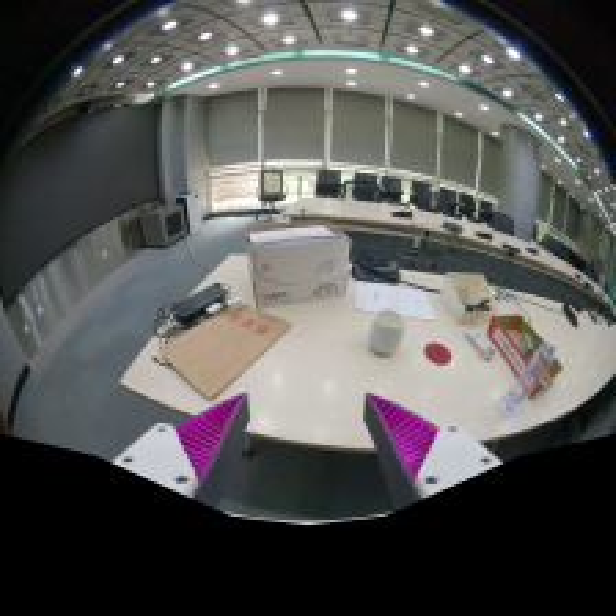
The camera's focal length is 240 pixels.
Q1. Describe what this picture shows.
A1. A fisheye view of a meeting room shows a gripper with two purple-lined jaws in front of a pale table holding boxes, papers, a brown envelope and a pale cylindrical object, with black chairs behind.

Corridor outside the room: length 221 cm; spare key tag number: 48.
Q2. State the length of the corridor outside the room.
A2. The corridor outside the room is 221 cm long.

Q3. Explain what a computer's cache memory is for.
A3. Cache memory keeps frequently used data close to the processor so it can be reached faster.

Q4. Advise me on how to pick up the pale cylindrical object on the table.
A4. Keep it upright and grip it gently around its sides with the jaws.

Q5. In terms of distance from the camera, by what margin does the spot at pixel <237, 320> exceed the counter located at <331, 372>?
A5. ~155 millimetres.

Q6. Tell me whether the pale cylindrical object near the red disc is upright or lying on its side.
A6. Upright

